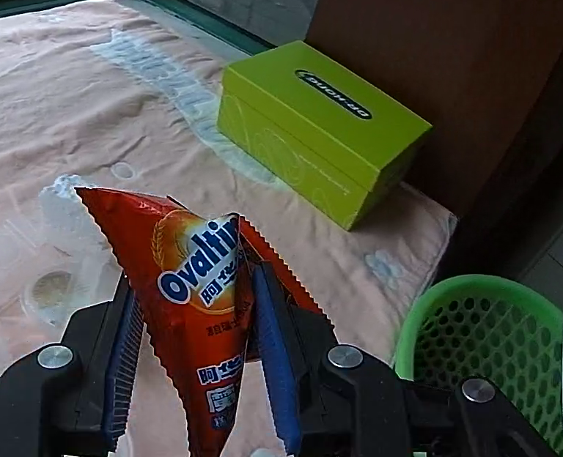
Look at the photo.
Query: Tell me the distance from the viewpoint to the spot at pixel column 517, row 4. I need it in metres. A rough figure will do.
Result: Around 0.41 m.
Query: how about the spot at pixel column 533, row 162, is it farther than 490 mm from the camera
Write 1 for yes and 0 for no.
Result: 1
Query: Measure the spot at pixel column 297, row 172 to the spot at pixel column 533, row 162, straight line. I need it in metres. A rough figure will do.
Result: About 0.57 m, straight-line.
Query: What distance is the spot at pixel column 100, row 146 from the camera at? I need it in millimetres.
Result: Roughly 442 mm.
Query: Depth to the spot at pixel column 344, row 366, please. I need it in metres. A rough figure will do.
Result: It's about 0.08 m away.
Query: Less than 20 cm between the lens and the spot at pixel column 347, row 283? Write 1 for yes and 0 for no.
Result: 0
